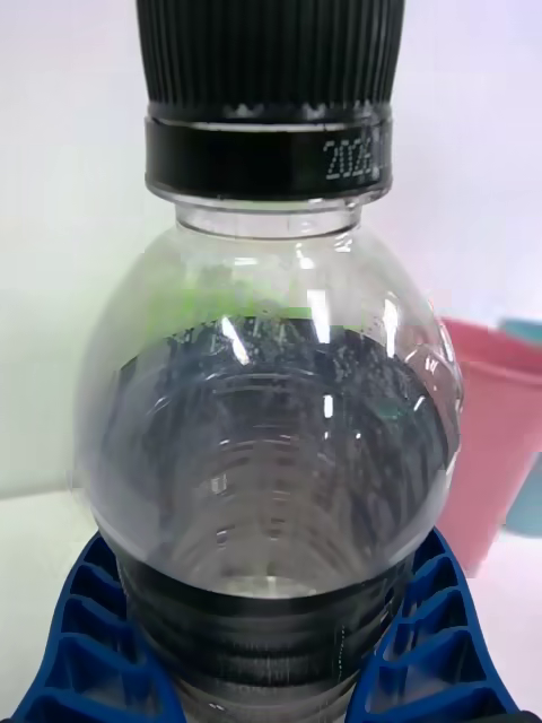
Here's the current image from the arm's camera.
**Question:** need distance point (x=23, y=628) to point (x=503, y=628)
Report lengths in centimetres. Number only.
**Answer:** 39.0

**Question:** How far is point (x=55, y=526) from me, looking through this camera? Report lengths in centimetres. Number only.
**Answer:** 39.6

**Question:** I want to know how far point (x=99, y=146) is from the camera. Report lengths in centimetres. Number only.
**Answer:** 33.2

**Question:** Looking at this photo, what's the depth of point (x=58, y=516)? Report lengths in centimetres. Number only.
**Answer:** 40.8

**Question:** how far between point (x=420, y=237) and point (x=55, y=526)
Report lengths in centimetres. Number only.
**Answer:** 49.2

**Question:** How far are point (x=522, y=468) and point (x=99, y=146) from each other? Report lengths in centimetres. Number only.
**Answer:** 43.1

